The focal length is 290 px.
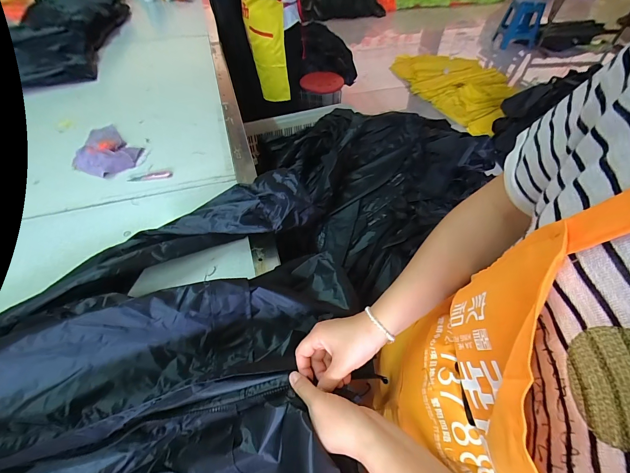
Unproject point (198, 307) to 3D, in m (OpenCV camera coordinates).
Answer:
(-0.166, 0.101, 0.419)

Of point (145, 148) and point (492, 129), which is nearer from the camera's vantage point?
point (145, 148)

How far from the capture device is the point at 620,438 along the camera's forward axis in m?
0.14

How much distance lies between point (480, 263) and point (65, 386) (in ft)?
1.78

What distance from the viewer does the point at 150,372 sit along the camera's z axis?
1.382 feet

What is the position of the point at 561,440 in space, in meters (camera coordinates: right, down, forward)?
(0.143, 0.119, 0.171)

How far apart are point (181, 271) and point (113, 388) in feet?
0.69

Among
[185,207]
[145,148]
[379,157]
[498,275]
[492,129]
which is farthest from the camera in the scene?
[492,129]

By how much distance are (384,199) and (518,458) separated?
828 mm

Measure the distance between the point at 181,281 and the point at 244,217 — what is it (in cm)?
16.8

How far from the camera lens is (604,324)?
0.527ft

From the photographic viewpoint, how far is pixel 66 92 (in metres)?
0.99

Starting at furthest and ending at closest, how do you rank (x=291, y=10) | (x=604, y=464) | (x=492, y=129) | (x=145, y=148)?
(x=492, y=129), (x=291, y=10), (x=145, y=148), (x=604, y=464)

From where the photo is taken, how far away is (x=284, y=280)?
517 mm

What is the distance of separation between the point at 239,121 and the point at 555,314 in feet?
2.95

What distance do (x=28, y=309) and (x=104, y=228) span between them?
236 mm

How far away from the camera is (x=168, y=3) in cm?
177.9

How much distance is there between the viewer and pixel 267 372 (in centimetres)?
37.6

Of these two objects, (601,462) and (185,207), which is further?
(185,207)

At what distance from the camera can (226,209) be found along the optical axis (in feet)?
1.79

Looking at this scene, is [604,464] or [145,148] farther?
[145,148]

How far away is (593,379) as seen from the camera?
16.3cm

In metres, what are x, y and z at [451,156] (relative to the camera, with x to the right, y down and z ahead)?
(0.435, -0.255, 0.935)
